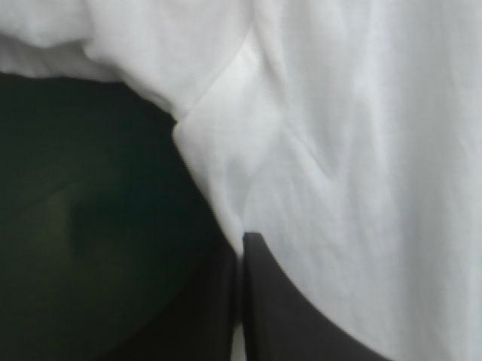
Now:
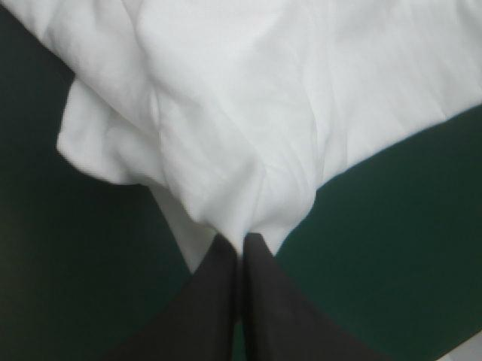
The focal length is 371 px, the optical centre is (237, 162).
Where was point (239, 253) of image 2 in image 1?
on the gripper
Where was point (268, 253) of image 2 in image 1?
on the gripper
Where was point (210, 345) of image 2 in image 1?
on the gripper
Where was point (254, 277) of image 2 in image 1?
on the gripper
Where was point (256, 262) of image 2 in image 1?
on the gripper
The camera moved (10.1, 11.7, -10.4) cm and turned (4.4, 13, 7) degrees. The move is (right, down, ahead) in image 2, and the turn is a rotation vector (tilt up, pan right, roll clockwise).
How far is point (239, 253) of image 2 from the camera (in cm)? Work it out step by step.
Same point in image 1: it moves with the camera, so can't triangulate
Depth by eye ≈ 10.2 cm
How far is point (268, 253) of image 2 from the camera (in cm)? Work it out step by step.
Same point in image 1: it moves with the camera, so can't triangulate
Depth by eye ≈ 10.0 cm
